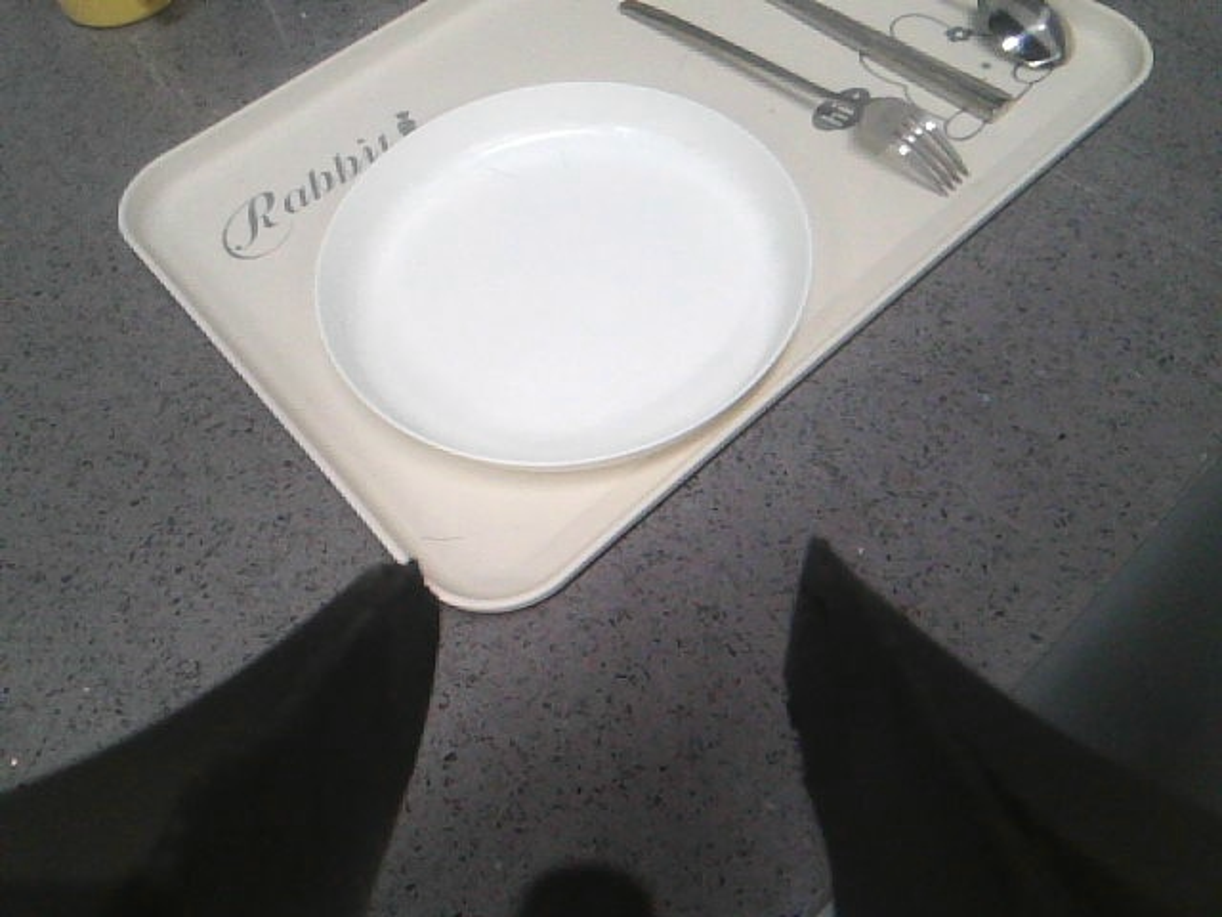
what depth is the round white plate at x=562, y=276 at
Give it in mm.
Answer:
363 mm
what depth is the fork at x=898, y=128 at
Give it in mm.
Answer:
391 mm
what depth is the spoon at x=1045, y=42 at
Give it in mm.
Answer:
408 mm
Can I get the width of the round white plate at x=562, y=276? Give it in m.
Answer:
0.182 m
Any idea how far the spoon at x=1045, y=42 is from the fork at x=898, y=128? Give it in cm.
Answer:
8.2 cm
